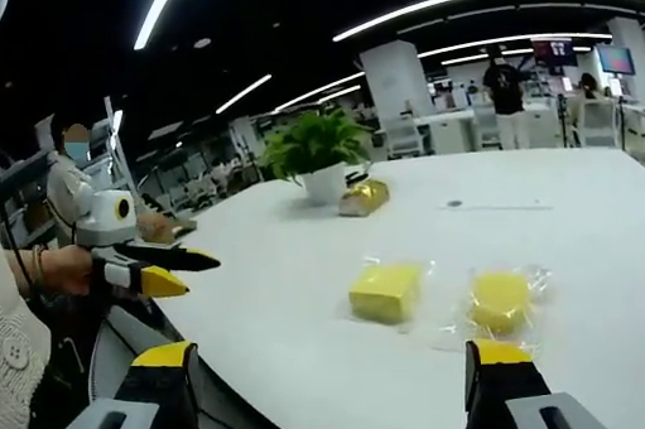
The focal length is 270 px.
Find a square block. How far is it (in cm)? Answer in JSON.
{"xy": [386, 290], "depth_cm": 34.3}
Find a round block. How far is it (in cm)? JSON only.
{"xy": [500, 299], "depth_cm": 25.4}
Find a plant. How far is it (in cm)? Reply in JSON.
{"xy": [319, 152], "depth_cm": 83.4}
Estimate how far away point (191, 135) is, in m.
4.82
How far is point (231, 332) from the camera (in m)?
0.42
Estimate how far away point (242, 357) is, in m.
0.35
